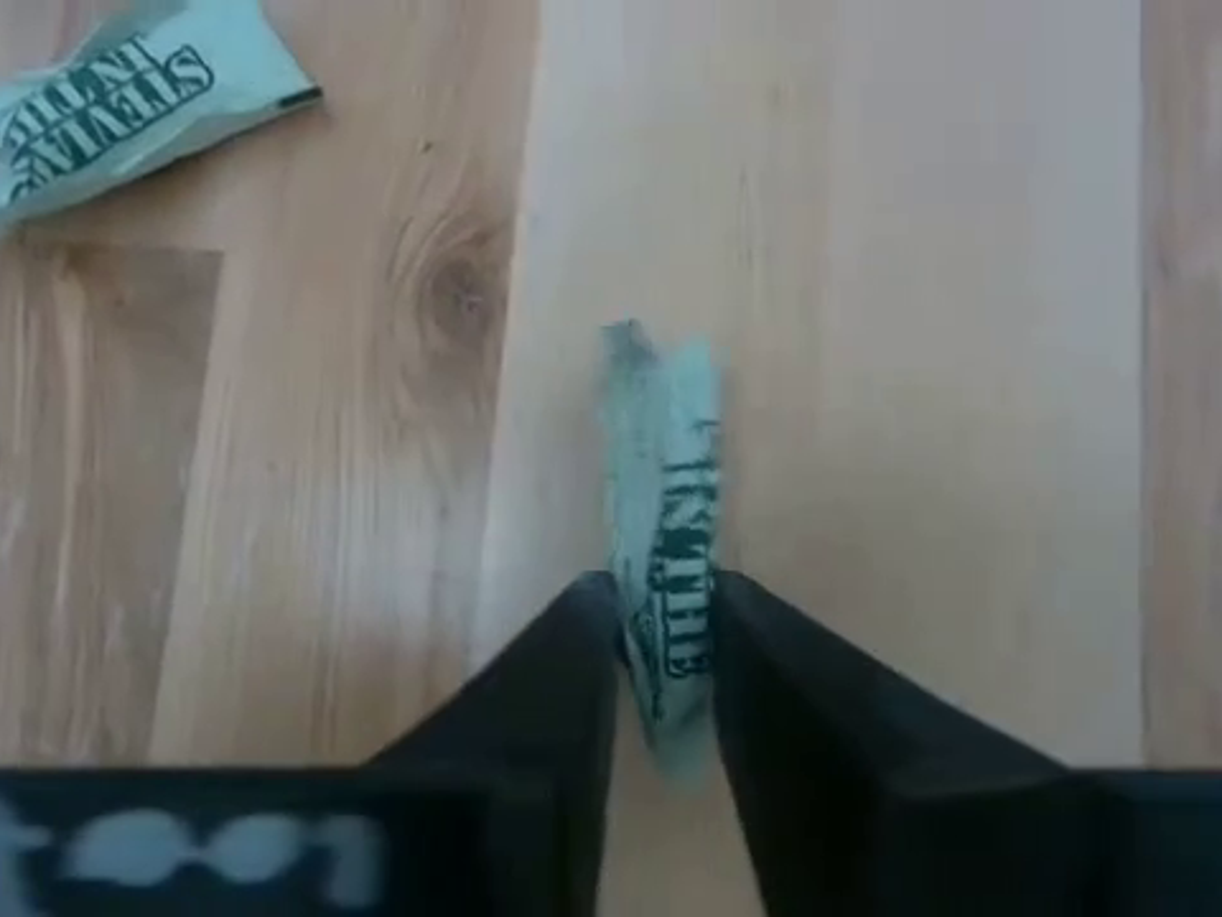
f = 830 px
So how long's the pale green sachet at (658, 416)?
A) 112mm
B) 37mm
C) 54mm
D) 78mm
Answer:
C
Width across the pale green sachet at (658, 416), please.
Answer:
13mm
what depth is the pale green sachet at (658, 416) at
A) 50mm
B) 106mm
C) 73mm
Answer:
B
